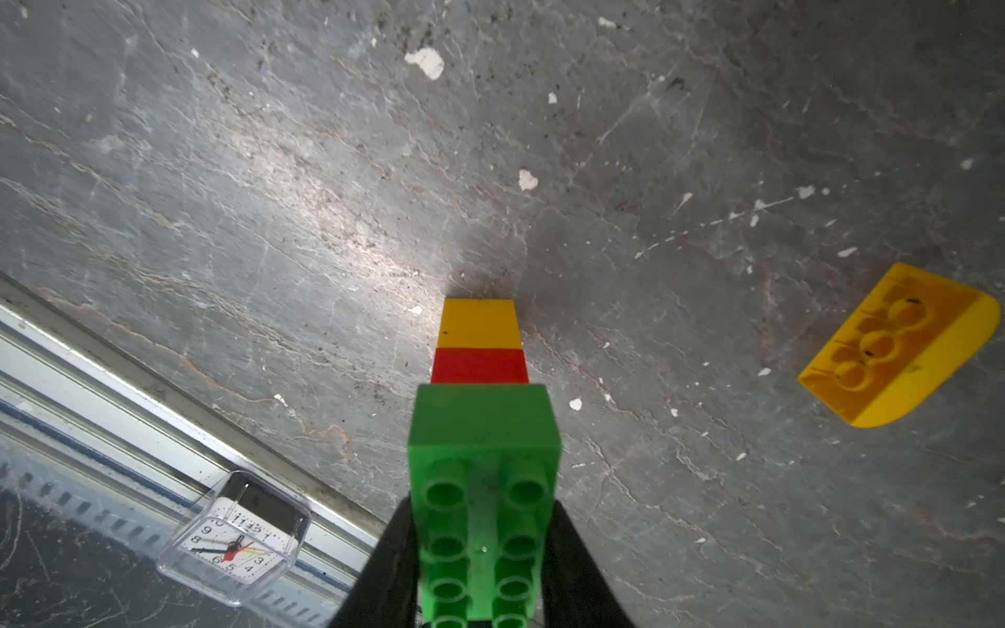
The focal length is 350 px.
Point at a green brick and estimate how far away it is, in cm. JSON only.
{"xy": [483, 439], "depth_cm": 7.4}
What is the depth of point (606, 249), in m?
0.15
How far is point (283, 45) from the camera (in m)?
0.12
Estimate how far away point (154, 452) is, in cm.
20.2
